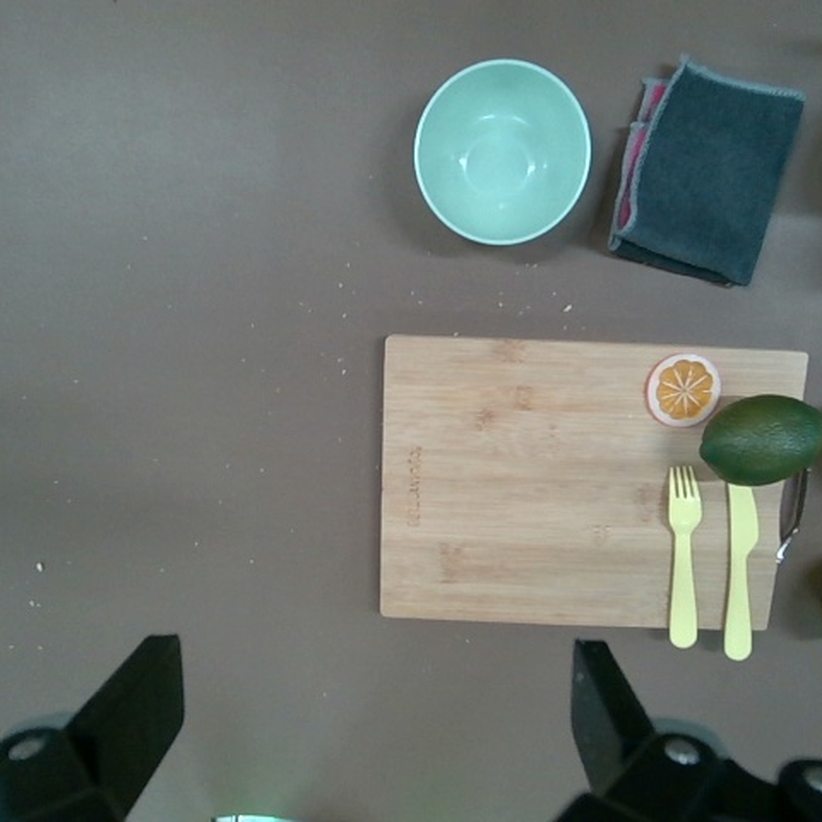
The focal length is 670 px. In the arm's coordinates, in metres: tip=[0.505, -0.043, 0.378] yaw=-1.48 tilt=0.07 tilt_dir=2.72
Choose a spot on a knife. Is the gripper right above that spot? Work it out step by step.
Knife: pixel (740, 497)
Where the gripper would land: (424, 407)
Offset right in the image ≈ 0.251 m
Offset up in the image ≈ -0.075 m
Image right, in the arm's axes = (cos(yaw), sin(yaw)) = (cos(-1.48), sin(-1.48)) = (0.091, -0.996)
Image up, in the arm's axes = (-sin(yaw), cos(yaw)) = (0.996, 0.091)
Move = offset right × image right + offset up × image up = 0.251 × (0.091, -0.996) + (-0.075) × (0.996, 0.091) = (-0.052, -0.257) m
Goal = tip + move = (0.505, -0.043) + (-0.052, -0.257) = (0.453, -0.300) m
Distance to move = √((-0.052)² + (-0.257)²) = 0.262 m
Lined up (within 0.02 m)? 0.262 ≥ 0.02, so no
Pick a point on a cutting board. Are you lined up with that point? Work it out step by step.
Cutting board: pixel (528, 458)
Where the gripper would land: (424, 407)
Offset right in the image ≈ 0.082 m
Offset up in the image ≈ -0.042 m
Image right, in the arm's axes = (cos(yaw), sin(yaw)) = (cos(-1.48), sin(-1.48)) = (0.091, -0.996)
Image up, in the arm's axes = (-sin(yaw), cos(yaw)) = (0.996, 0.091)
Move = offset right × image right + offset up × image up = 0.082 × (0.091, -0.996) + (-0.042) × (0.996, 0.091) = (-0.034, -0.085) m
Goal = tip + move = (0.505, -0.043) + (-0.034, -0.085) = (0.471, -0.128) m
Distance to move = √((-0.034)² + (-0.085)²) = 0.092 m
Lined up (within 0.02 m)? 0.092 ≥ 0.02, so no
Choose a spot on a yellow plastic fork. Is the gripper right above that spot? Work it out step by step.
Yellow plastic fork: pixel (684, 504)
Where the gripper would land: (424, 407)
Offset right in the image ≈ 0.204 m
Offset up in the image ≈ -0.078 m
Image right, in the arm's axes = (cos(yaw), sin(yaw)) = (cos(-1.48), sin(-1.48)) = (0.091, -0.996)
Image up, in the arm's axes = (-sin(yaw), cos(yaw)) = (0.996, 0.091)
Move = offset right × image right + offset up × image up = 0.204 × (0.091, -0.996) + (-0.078) × (0.996, 0.091) = (-0.059, -0.210) m
Goal = tip + move = (0.505, -0.043) + (-0.059, -0.210) = (0.446, -0.253) m
Distance to move = √((-0.059)² + (-0.210)²) = 0.218 m
Lined up (within 0.02 m)? 0.218 ≥ 0.02, so no
